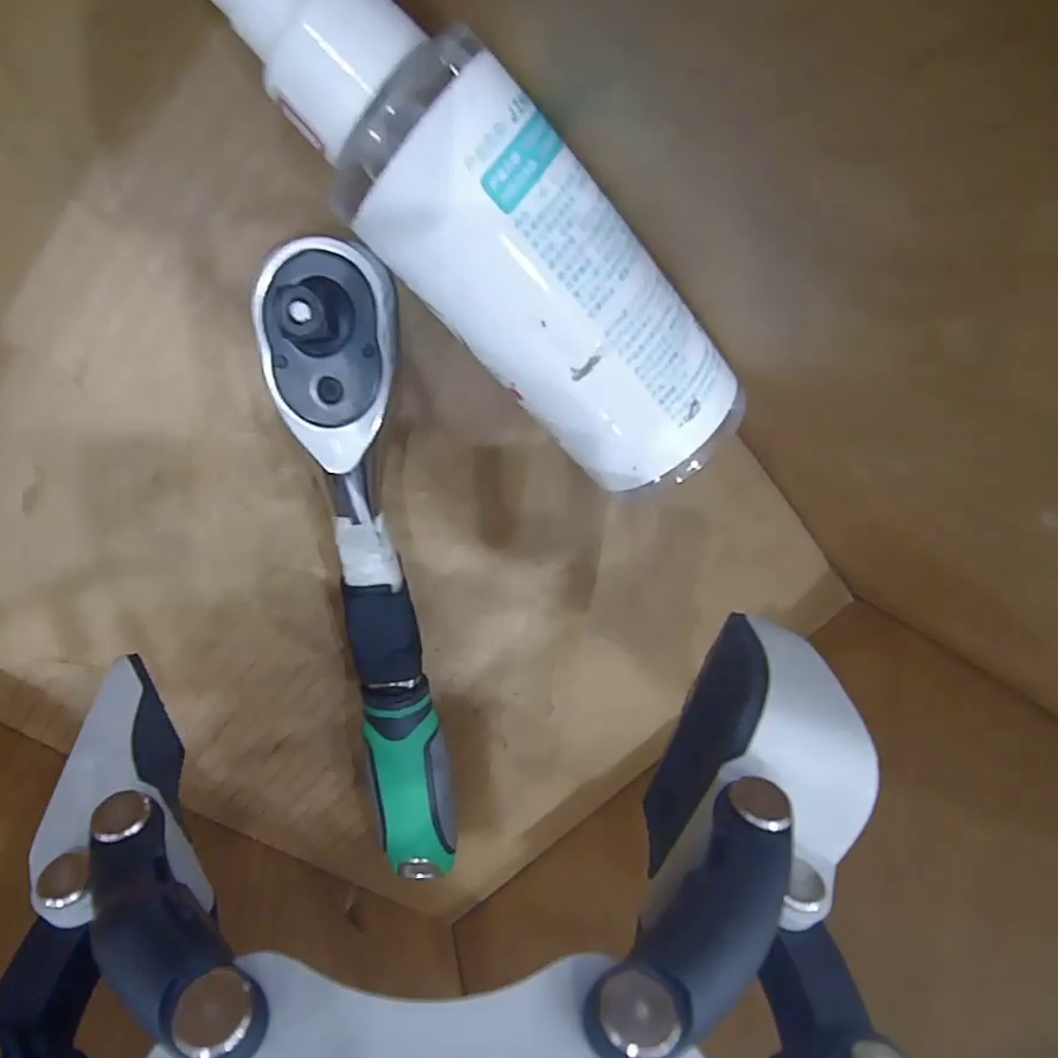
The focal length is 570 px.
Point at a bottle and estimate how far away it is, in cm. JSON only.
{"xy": [456, 179], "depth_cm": 9.5}
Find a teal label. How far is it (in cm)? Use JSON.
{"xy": [531, 153], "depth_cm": 9.7}
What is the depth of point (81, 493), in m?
0.15
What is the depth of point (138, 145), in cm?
11.6
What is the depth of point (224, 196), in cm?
12.3
